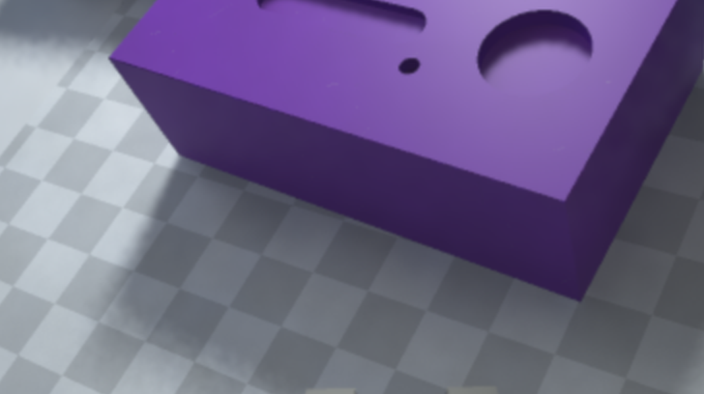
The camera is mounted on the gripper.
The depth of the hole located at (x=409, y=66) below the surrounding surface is 0.5cm.
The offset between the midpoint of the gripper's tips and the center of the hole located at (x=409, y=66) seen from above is 19.3cm.
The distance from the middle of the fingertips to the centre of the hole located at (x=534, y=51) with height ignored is 18.8cm.
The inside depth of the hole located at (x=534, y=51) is 0.7cm.
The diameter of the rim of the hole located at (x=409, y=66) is 0.8cm.
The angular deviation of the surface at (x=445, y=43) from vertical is 90°.
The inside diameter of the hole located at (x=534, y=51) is 4.0cm.
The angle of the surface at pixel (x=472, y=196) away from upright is 0°.
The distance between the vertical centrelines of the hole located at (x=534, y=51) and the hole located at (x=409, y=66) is 4.4cm.
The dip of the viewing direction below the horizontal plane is 50°.
